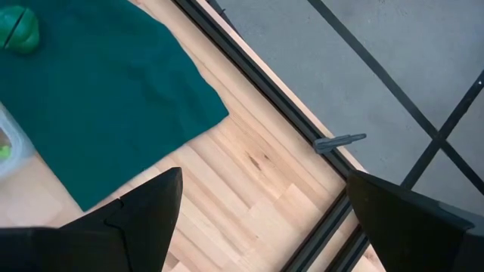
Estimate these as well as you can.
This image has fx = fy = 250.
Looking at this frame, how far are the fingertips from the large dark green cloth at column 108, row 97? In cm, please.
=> 29.3 cm.
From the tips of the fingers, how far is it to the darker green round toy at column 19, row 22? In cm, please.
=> 35.2 cm.
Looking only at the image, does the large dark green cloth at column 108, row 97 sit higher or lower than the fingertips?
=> Higher.
